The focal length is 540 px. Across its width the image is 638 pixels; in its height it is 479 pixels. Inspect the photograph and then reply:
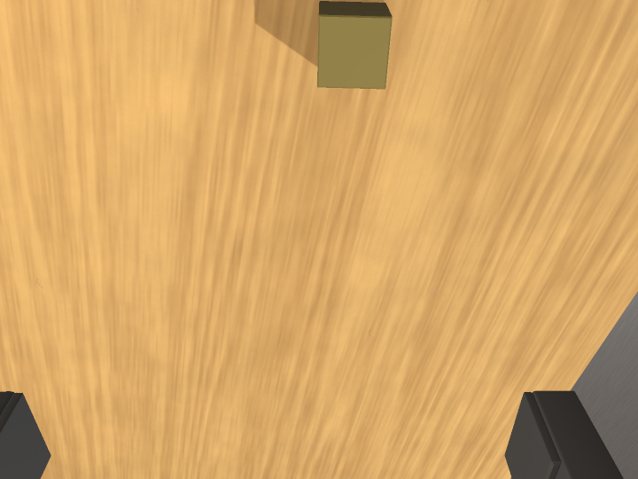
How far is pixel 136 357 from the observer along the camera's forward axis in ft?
1.812

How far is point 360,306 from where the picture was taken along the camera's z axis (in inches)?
20.15

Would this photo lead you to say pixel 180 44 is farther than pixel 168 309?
No

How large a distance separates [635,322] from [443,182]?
143.5cm

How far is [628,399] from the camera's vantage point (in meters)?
1.766

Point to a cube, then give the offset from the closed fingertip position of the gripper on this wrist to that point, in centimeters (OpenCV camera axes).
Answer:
[353,44], offset (3.1, -16.1, 21.3)

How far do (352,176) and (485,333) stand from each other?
219 millimetres

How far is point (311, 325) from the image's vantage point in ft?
1.724

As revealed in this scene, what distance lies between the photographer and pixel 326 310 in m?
0.515

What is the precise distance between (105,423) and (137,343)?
0.139m

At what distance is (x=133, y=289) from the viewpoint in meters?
0.503

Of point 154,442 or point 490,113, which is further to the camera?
point 154,442

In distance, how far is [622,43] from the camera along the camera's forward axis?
0.376 metres

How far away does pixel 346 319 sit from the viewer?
521mm

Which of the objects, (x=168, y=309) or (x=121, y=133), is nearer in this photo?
(x=121, y=133)

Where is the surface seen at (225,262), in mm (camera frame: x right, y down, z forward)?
(-83, 20, 484)

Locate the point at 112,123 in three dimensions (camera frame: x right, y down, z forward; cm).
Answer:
(-15.7, -8.8, 41.2)

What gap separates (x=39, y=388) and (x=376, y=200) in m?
0.418
